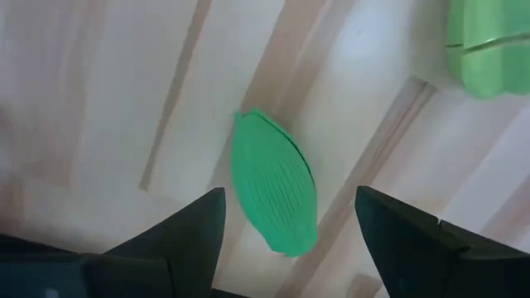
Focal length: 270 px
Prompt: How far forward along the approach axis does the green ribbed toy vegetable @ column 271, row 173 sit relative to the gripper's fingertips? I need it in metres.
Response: 0.042 metres

